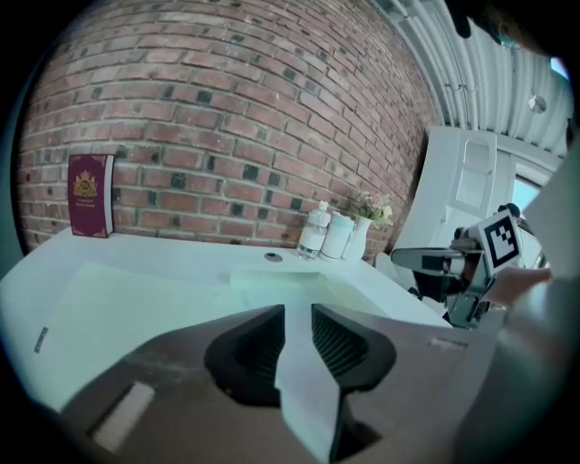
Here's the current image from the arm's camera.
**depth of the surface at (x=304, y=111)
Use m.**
About 0.343 m

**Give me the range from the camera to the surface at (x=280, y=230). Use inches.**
About 19.3 in

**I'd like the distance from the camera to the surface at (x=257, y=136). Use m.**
About 0.327 m

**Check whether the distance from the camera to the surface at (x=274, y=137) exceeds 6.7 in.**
Yes

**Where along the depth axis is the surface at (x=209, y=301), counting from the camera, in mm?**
About 204 mm

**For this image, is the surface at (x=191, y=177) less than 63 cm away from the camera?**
Yes

